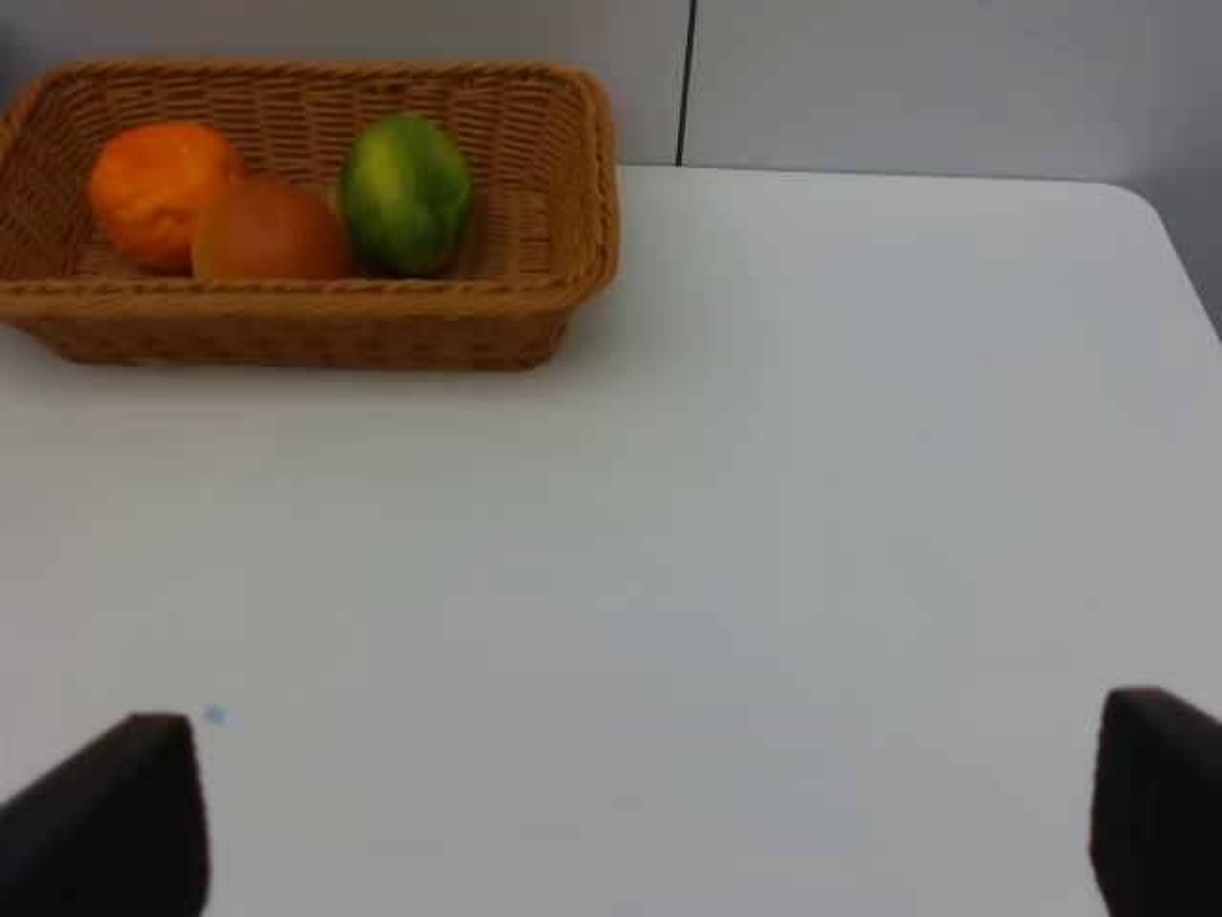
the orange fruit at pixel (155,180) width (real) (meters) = 0.055
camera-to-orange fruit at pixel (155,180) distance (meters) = 0.527
